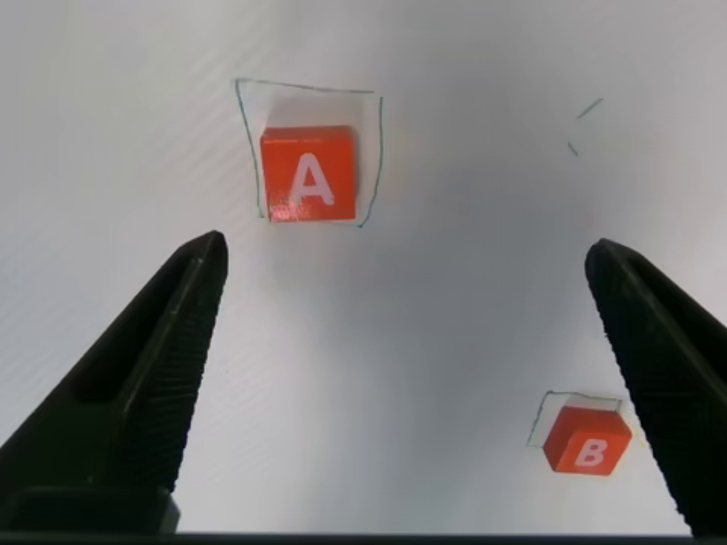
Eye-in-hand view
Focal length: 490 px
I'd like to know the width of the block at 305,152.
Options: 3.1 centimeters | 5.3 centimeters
3.1 centimeters
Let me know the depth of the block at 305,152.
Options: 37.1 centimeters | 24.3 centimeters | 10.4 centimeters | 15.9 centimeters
15.9 centimeters
